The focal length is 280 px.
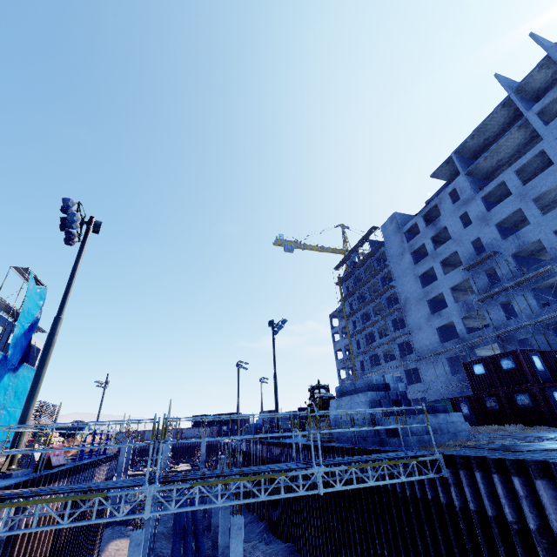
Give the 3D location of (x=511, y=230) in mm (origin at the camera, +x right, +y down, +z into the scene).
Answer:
(27246, -5653, 32594)

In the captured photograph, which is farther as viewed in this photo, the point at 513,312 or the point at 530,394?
the point at 513,312

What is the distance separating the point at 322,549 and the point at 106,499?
13.9 meters

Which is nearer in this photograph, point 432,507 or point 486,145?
point 432,507

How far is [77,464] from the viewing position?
43.1 ft

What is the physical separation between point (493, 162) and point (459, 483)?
129 feet

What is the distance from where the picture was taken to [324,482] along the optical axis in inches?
589

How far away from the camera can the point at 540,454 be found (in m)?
7.16

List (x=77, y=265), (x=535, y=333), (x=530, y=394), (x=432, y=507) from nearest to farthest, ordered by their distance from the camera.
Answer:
1. (x=432, y=507)
2. (x=77, y=265)
3. (x=530, y=394)
4. (x=535, y=333)

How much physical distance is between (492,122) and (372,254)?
80.4ft

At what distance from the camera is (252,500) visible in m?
6.49

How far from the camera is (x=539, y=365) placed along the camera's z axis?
813 inches

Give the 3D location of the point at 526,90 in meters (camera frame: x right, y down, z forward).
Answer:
(27.35, -20.72, 30.77)

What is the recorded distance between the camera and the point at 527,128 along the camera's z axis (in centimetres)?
3036

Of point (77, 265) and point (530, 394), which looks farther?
point (530, 394)

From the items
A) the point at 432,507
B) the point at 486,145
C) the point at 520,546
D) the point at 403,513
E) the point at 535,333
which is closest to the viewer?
the point at 520,546

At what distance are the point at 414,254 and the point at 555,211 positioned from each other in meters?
18.6

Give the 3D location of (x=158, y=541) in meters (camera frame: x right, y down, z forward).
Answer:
(-11.16, 24.55, 25.97)

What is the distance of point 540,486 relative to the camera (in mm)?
6016

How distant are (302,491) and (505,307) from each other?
3570cm

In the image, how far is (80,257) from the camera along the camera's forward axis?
13.8 metres

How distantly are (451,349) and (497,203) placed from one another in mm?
19059

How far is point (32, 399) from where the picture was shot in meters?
10.6
